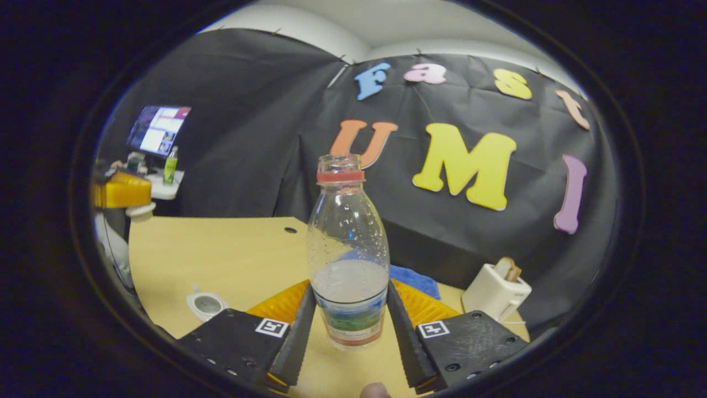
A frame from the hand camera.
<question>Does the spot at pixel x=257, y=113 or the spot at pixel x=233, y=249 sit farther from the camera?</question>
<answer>The spot at pixel x=257, y=113</answer>
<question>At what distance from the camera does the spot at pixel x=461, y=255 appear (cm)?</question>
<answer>Approximately 49.9 cm</answer>
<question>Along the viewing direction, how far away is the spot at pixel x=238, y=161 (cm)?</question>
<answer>Approximately 87.3 cm</answer>
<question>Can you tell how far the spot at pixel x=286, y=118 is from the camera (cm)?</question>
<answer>Approximately 100.1 cm</answer>
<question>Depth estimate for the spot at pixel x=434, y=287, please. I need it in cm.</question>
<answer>Approximately 48.2 cm</answer>
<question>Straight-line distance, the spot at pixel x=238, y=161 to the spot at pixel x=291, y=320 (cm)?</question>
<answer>Approximately 110.5 cm</answer>
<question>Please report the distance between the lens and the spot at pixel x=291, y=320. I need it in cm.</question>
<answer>Approximately 7.3 cm</answer>
